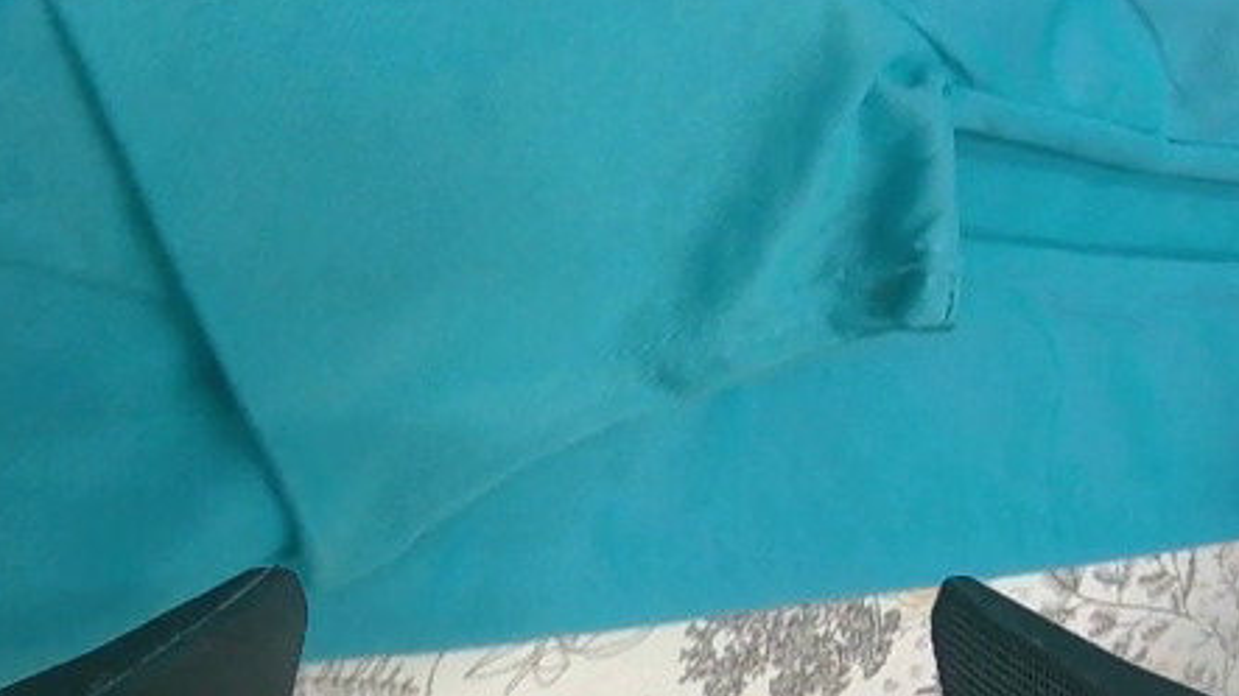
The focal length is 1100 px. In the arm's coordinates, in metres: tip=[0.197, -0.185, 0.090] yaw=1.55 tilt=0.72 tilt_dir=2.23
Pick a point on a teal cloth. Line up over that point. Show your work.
Teal cloth: pixel (513, 208)
Spot straight below the gripper: (414, 435)
Gap right in the picture ~ 0.023 m
Gap up in the picture ~ 0.037 m
Picture right, in the arm's axes = (cos(yaw), sin(yaw)) = (cos(1.55), sin(1.55)) = (0.021, 1.000)
Picture up, in the arm's axes = (-sin(yaw), cos(yaw)) = (-1.000, 0.021)
Move = gap right * picture right + gap up * picture up = 0.023 * (0.021, 1.000) + 0.037 * (-1.000, 0.021) = (-0.037, 0.024) m
Goal = tip + move = (0.197, -0.185) + (-0.037, 0.024) = (0.160, -0.161) m
Distance to move = sqrt((-0.037)**2 + 0.024**2) = 0.044 m
Lined up to begin with (within 0.02 m)? 0.044 >= 0.02, so no
